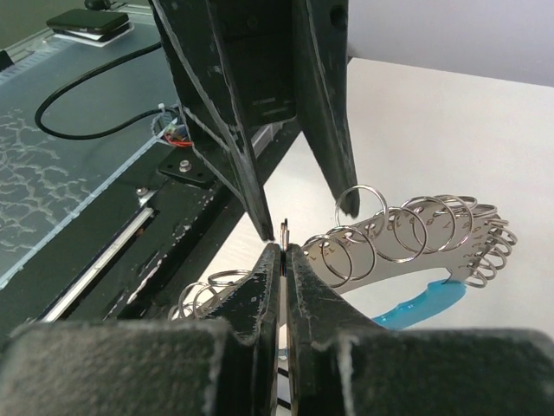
Between the point at x=353, y=277 and the point at x=486, y=27, the one that lies farther from the camera is the point at x=486, y=27.
Looking at the point at x=92, y=280 and the point at x=119, y=339, the camera sits closer to the point at x=119, y=339.
Between the point at x=7, y=91 and the point at x=29, y=299, the greater distance from the camera belongs to the point at x=7, y=91.
The point at x=9, y=26 sits 0.767 m from the camera.
